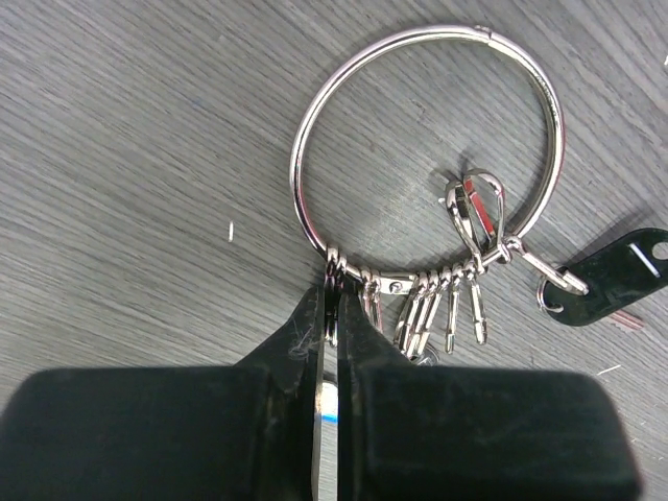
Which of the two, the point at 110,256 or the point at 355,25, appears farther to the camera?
the point at 110,256

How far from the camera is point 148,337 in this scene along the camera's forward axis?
15.4 centimetres

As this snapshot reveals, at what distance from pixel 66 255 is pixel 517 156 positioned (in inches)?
5.81

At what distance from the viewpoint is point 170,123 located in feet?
0.369

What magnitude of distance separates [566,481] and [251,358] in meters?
0.066

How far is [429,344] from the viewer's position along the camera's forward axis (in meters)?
0.168

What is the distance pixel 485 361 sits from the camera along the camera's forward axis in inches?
7.01

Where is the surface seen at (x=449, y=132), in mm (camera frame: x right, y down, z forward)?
(34, -36, 121)

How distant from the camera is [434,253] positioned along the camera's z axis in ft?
0.472

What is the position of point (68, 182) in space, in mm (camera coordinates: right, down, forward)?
(-78, -21, 119)

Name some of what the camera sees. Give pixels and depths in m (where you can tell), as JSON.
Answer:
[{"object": "black tag", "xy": [616, 277], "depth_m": 0.143}, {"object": "keyring", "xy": [296, 172]}]

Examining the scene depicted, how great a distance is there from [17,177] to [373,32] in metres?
0.108

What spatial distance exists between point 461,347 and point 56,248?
15.4 centimetres

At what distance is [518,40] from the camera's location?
10.8 cm

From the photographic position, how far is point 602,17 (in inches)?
4.20

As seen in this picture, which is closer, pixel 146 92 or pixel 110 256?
pixel 146 92

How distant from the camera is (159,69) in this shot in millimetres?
105
